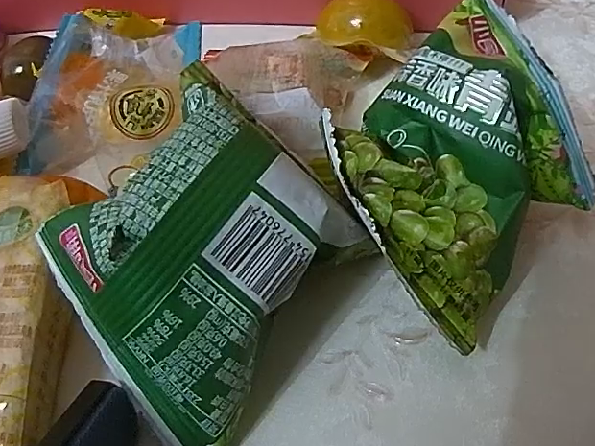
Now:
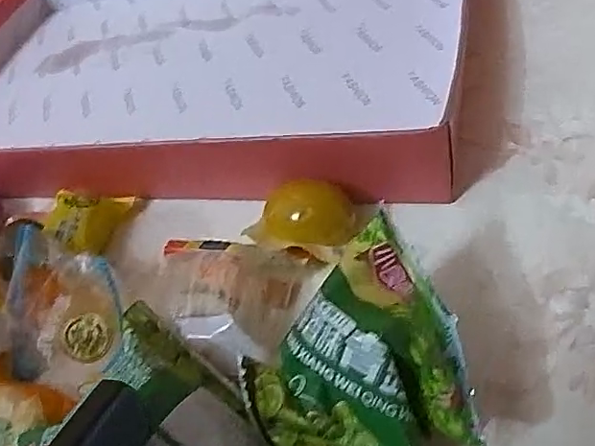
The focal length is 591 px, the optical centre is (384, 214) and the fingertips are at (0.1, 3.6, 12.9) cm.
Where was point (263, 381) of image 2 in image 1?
[352, 141]
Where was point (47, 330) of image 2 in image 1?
[83, 109]
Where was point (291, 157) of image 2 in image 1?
out of view
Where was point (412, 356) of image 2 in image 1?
[526, 101]
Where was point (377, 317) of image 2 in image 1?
[489, 63]
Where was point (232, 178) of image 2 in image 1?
out of view
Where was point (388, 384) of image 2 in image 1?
[508, 121]
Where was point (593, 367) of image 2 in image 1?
out of view
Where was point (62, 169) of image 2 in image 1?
out of view
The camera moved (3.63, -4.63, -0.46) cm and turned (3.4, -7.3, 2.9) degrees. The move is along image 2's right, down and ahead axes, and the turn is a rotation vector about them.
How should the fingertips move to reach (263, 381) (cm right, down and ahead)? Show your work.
Same point in image 1: (352, 141)
Lens distortion: small
Corrected for the turn = (352, 141) rotated by (-3.4, 7.3, -2.9) degrees = (425, 176)
Shift in y = 176 − 381 = -205 px
Pixels from centre = 176 − 214 = -38 px
Depth = (focal length × move down − pixels from centre × move ahead) ÷ shift = (591 × (-4.63) − (-38) × (-0.46)) ÷ (-205) = (-2736.33 − 17.48) ÷ (-205) = -2753.81 ÷ (-205) = 13.4 cm
Right of the camera ≈ -2.9 cm
Down from the camera ≈ 4.0 cm
From the fingertips = (right, down, depth) − fingertips = (-2.9, 4.0, 13.4) − (0.1, 3.6, 12.9) = (-3.0, 0.4, 0.5) cm
Between the fingers? maybe
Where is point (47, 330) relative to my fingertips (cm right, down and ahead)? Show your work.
Same point in image 1: (83, 109)
Lens distortion: too large to triangulate
Depth ≈ 14.4 cm
Right of the camera ≈ -9.4 cm
Down from the camera ≈ 3.2 cm
From the fingertips = (right, down, depth) − fingertips = (-9.4, 3.2, 14.4) − (0.1, 3.6, 12.9) = (-9.5, -0.4, 1.5) cm
Between the fingers? no
